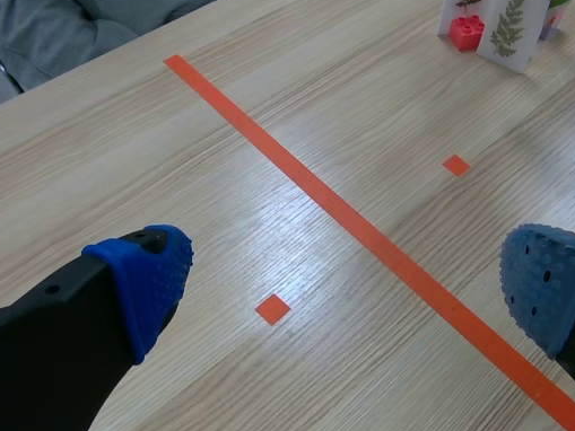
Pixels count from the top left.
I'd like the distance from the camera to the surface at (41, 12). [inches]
24.3 inches
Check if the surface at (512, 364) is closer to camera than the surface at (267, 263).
yes
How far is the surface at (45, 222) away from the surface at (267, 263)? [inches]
8.4 inches
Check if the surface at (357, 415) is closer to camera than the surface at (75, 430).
no
